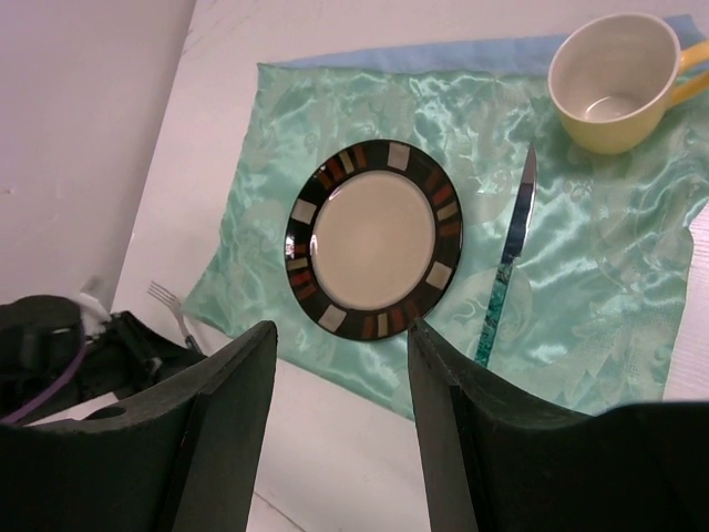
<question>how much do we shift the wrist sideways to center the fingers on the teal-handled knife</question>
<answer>right: 16.0 centimetres</answer>
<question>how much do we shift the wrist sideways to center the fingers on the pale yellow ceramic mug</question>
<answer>right: 20.9 centimetres</answer>
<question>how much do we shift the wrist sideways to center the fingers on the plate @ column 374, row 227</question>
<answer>right: 2.7 centimetres</answer>
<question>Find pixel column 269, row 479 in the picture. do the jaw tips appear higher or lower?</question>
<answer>higher</answer>
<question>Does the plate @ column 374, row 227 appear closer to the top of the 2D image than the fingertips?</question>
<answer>yes</answer>
